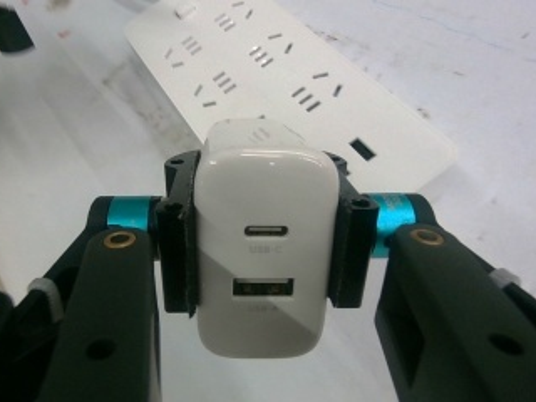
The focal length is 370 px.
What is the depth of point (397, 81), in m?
0.206
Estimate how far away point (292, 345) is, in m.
0.097
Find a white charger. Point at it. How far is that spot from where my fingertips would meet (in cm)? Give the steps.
Where the fingertips would meet: at (251, 221), depth ≈ 11.2 cm
White charger: at (265, 186), depth ≈ 8.3 cm
Forward = object depth − fingertip depth = 8.3 − 11.2 = -2.9 cm
Right of the fingertips ≈ 0.1 cm
Down from the fingertips ≈ -1.0 cm
Distance = √(forward² + right² + down²) = √((-2.9)² + 0.1² + (-1.0)²) = 3.1 cm
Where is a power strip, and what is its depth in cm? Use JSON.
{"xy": [242, 64], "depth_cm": 20.8}
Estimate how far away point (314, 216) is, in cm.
8.6
